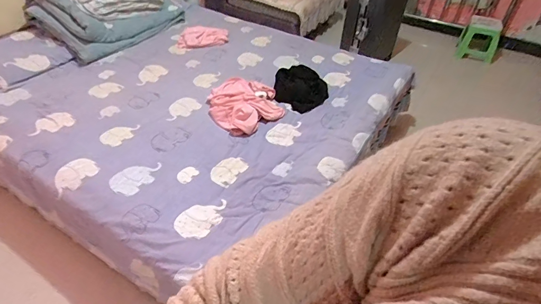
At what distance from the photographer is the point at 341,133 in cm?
162.3

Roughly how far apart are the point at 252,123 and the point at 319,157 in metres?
0.361

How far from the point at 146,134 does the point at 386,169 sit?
1529 millimetres

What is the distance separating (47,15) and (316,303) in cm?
239.9

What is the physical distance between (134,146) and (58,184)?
1.073ft

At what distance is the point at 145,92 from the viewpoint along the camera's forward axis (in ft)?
6.077

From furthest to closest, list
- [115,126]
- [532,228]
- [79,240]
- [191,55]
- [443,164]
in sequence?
[191,55] > [115,126] > [79,240] > [443,164] > [532,228]

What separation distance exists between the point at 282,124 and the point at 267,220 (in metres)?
0.573

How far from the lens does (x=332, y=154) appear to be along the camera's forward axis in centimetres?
152.5

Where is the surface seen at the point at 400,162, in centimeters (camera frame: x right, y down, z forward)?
(7.8, 0.6, 20.8)

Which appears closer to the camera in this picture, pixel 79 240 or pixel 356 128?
pixel 79 240

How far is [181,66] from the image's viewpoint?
2.038 metres

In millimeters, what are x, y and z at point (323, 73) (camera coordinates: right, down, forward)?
(302, -447, 1997)

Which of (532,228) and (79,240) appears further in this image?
(79,240)

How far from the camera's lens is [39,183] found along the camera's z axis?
1422mm

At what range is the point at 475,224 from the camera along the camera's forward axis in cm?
17.1

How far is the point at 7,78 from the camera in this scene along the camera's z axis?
72.84 inches

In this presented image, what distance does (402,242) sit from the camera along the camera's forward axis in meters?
0.191

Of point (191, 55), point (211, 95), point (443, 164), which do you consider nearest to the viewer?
point (443, 164)

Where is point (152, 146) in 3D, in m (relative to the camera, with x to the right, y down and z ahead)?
(-0.516, -0.022, 1.522)

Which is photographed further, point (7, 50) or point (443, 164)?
point (7, 50)

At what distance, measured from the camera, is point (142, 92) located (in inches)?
73.11

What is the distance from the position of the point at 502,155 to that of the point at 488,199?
28 millimetres
